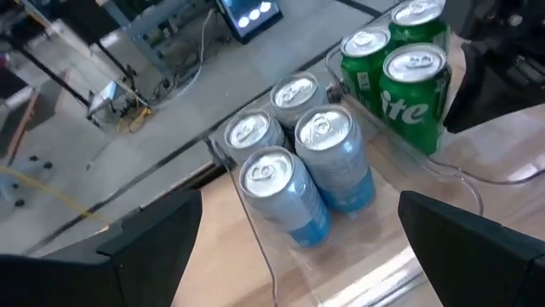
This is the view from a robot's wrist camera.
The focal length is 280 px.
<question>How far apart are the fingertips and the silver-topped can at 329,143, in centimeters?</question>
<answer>14.7 centimeters</answer>
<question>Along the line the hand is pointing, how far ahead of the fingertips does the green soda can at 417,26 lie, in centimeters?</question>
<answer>22.8 centimeters</answer>
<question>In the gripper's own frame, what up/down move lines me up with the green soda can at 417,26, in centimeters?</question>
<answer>8.6 centimeters up</answer>
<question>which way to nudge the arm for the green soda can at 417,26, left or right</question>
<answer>right</answer>
